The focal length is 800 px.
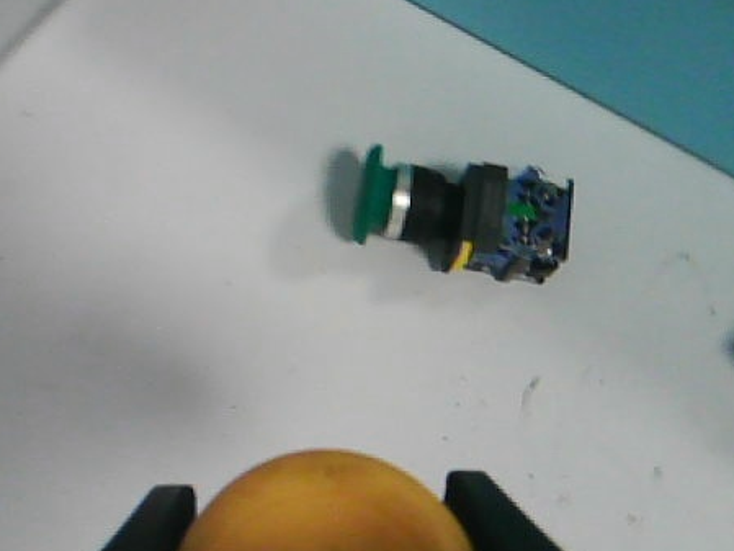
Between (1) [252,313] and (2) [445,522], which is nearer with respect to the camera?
(2) [445,522]

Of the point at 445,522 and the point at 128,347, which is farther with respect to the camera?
the point at 128,347

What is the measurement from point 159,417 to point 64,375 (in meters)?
0.04

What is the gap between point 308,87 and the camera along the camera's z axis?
0.34 m

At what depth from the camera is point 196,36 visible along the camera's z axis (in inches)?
13.41

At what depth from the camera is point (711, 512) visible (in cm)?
29.3

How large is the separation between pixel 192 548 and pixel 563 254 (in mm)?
225

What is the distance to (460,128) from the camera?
0.33 meters

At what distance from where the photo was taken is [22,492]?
28.1 centimetres

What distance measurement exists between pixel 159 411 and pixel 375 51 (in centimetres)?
17.3

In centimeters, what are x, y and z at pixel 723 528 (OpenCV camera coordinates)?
(12.6, 9.0, 29.1)

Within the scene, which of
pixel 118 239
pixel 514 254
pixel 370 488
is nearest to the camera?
pixel 370 488

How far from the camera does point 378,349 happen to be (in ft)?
1.00

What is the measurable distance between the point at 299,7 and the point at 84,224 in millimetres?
131

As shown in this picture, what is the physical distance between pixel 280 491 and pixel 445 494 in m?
0.03

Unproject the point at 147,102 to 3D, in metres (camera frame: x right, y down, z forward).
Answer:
(-0.091, -0.072, 0.331)

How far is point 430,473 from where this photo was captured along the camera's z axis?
293 mm

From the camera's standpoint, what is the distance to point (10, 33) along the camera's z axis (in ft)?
1.09

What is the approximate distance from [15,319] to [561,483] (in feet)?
0.69

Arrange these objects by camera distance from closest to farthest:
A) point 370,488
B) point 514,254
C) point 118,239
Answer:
point 370,488, point 514,254, point 118,239

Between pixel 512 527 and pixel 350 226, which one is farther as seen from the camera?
pixel 350 226

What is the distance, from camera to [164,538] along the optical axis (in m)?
0.09

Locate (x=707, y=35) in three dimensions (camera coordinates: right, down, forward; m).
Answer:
(0.106, -0.075, 0.255)
